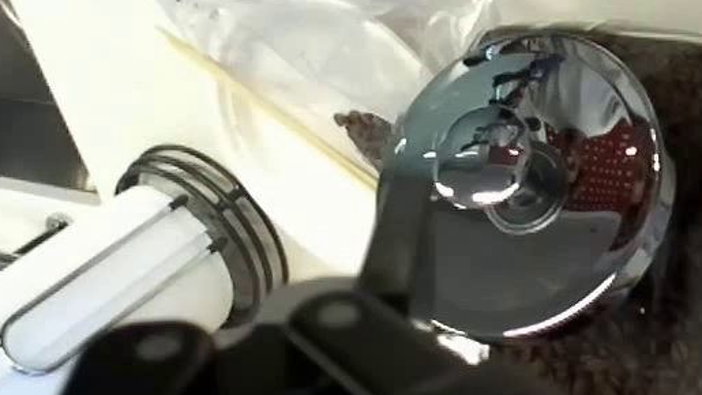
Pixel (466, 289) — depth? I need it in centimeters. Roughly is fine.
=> 39
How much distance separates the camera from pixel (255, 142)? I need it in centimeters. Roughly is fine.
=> 75
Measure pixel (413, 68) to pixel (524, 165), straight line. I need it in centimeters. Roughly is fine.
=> 21
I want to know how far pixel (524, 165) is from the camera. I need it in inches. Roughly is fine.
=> 15
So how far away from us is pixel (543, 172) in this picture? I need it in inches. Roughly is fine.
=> 15
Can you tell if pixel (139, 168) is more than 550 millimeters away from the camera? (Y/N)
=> Y
